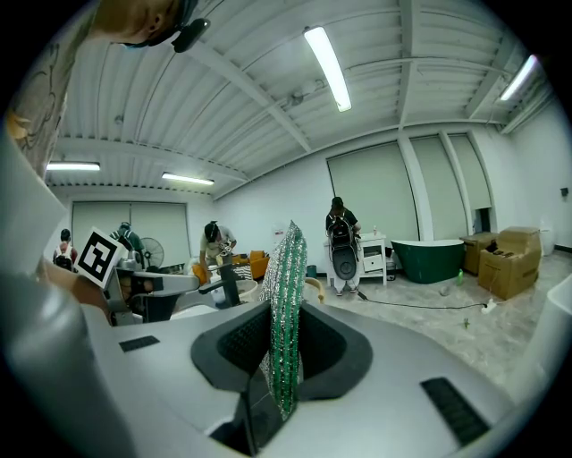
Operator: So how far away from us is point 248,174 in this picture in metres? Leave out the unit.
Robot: 3.47
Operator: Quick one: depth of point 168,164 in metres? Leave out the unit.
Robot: 2.11
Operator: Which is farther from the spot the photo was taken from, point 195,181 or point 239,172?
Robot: point 239,172
